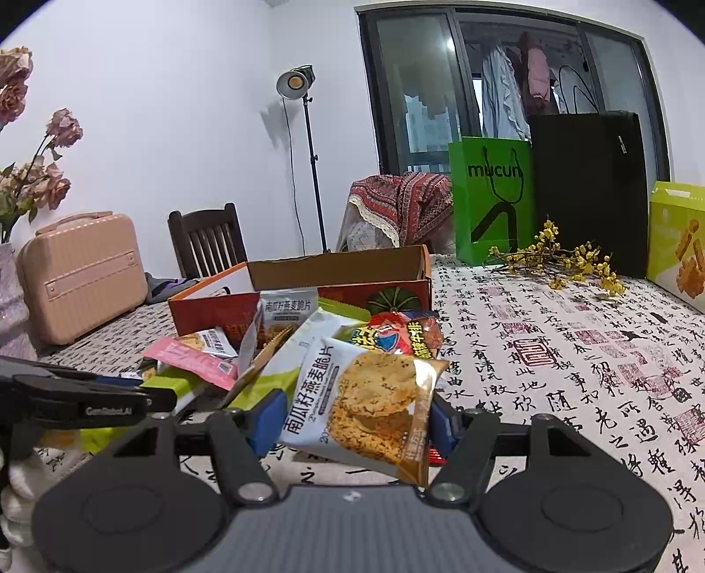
Depth check: is pixel (388, 107) in front of pixel (600, 135) from the camera's point of view? Write 1 for yes and 0 for no.
Answer: 0
Which has the larger depth value, pixel (181, 191) or pixel (510, 128)?
Answer: pixel (510, 128)
Looking at this photo, would you say pixel (397, 223) is nearer to the camera than pixel (595, 231)? Write 1 for yes and 0 for no.
Answer: 0
distance from pixel (524, 326) to pixel (397, 223)? (Unit: centimetres) Digits only.
Answer: 95.8
Find out if pixel (524, 326) is farther than 50 centimeters from the camera
Write 1 for yes and 0 for no.
Answer: 0
Please determine how far apart pixel (510, 128) and pixel (181, 191) are. (Unit: centimetres) Digits only.
Answer: 240.7
